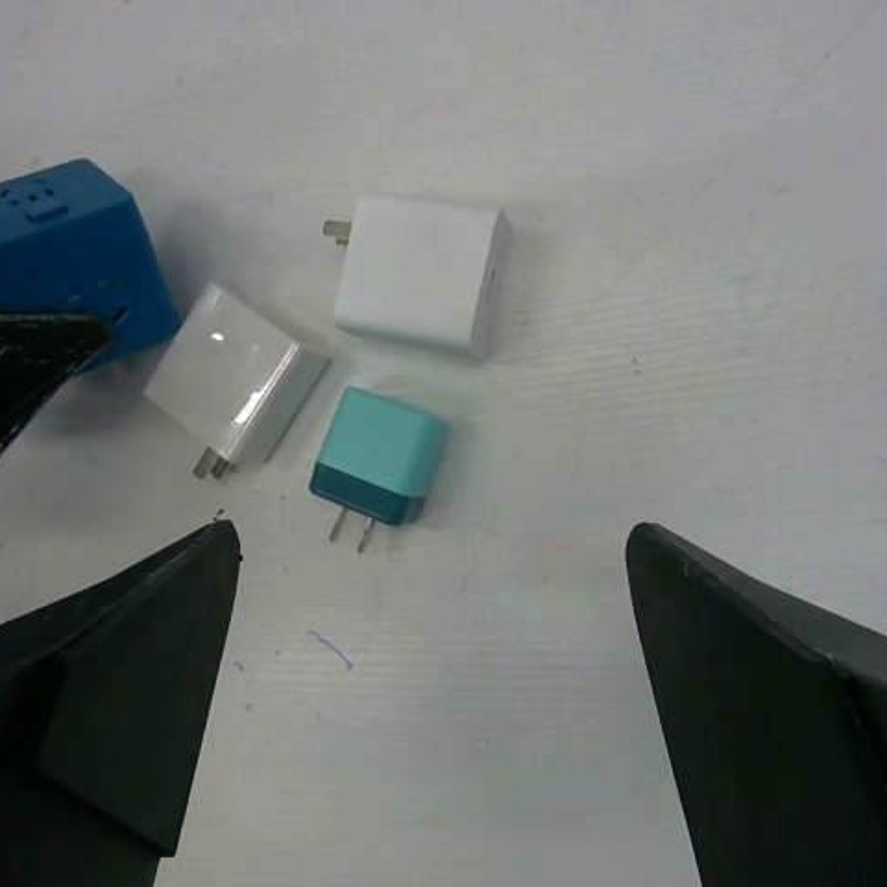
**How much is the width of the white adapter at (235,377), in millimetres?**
59 mm

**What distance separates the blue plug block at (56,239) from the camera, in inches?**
10 in

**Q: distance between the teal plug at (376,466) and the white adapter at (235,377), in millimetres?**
69 mm

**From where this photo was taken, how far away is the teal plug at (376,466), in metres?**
0.27 m

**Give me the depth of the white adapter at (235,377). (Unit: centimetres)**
29 cm

